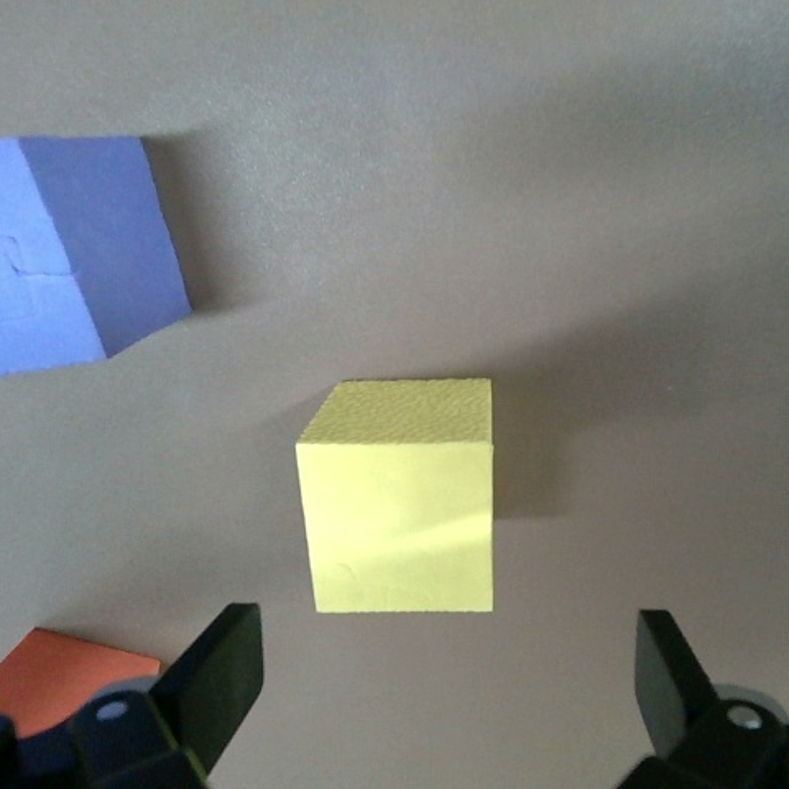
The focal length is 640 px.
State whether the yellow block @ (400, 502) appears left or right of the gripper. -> left
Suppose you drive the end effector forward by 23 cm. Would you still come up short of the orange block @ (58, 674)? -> no
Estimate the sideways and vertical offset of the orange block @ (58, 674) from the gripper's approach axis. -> left: 17.9 cm / down: 6.7 cm
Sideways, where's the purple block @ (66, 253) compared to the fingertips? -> left: 10.6 cm
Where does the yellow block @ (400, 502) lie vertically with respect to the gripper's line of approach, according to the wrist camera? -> up: 2.7 cm
